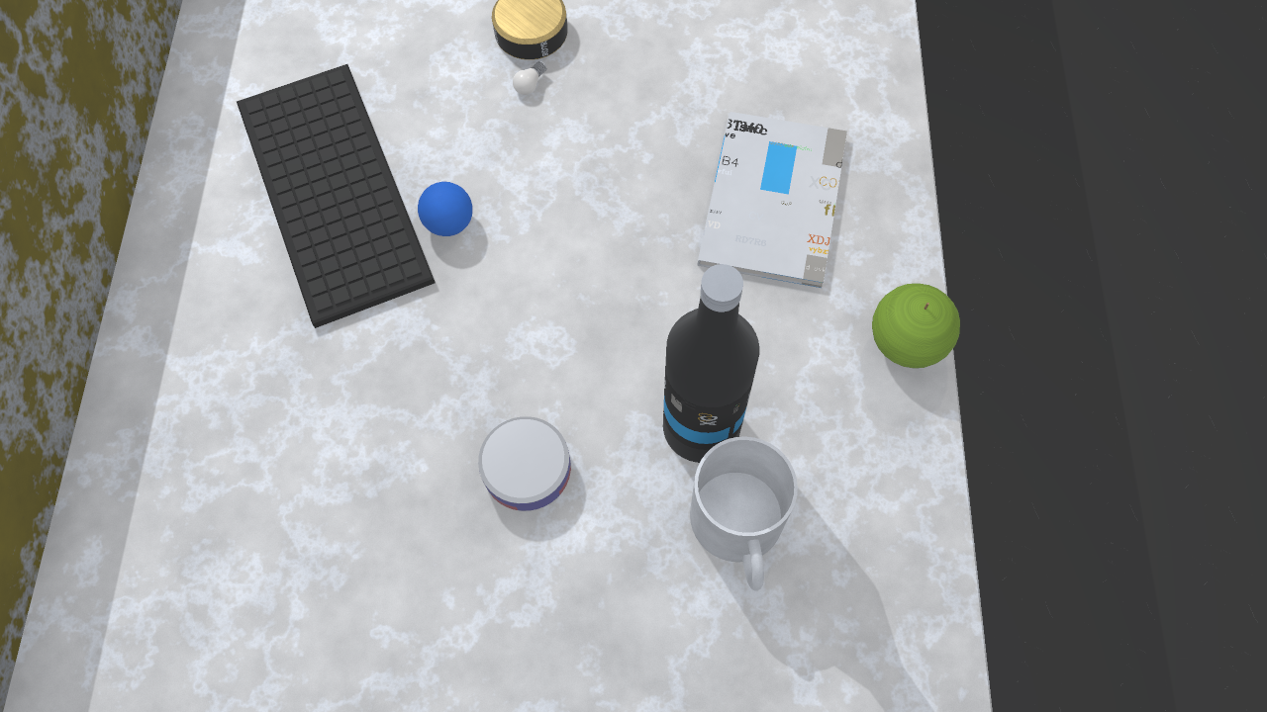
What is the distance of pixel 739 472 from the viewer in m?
0.995

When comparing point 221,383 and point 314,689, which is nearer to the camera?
point 314,689

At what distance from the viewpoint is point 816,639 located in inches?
36.91

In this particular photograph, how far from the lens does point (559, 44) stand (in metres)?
1.197

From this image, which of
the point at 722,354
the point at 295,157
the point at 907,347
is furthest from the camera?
the point at 295,157

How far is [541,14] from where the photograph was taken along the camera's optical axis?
1183 mm

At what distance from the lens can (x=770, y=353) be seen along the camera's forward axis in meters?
1.050

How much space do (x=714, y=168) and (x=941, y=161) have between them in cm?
88.3

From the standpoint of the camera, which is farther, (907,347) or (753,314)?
(753,314)

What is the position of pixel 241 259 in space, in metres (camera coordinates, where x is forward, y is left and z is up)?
(1.100, 0.414, 0.102)

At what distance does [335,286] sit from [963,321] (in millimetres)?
1095

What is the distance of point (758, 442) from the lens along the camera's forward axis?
2.983ft

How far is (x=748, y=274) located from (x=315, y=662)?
562mm

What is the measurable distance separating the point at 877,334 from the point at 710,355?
26.8cm

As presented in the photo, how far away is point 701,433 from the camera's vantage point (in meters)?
0.928

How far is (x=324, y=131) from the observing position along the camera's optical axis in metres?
1.144

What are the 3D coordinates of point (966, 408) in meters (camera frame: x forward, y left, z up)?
(1.686, -0.538, -0.086)
